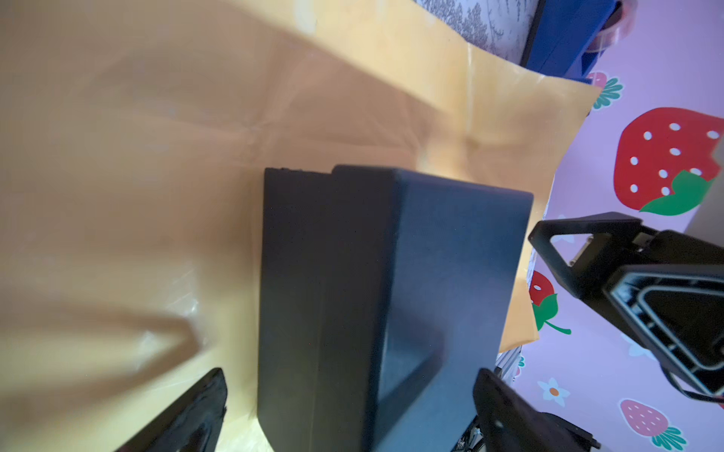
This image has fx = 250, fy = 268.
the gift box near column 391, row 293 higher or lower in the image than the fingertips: higher
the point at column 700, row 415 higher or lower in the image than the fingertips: lower
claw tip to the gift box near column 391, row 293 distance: 47mm
